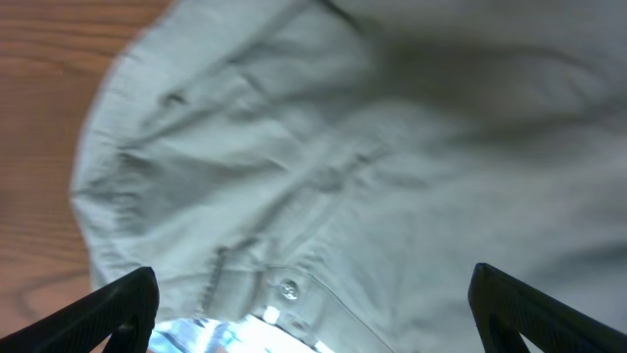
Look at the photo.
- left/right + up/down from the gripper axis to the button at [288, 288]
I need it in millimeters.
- Move 19mm left and 123mm down.
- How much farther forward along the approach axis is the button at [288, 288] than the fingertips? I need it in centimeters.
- Something like 12.8cm.
